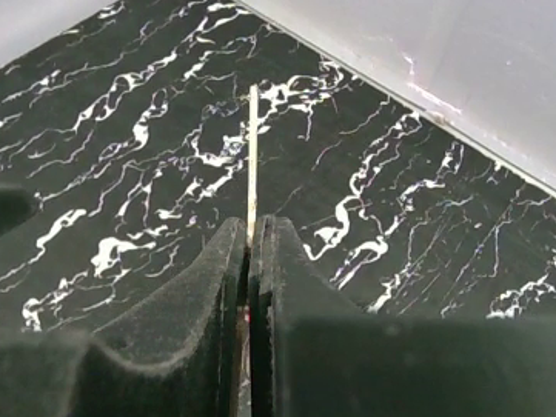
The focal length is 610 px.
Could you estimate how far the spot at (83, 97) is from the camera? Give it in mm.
Roughly 638 millimetres.
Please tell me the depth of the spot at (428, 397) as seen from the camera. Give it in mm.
Roughly 33 millimetres.
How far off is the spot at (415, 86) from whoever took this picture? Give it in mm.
Roughly 689 millimetres.
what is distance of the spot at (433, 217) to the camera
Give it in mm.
Roughly 599 millimetres.
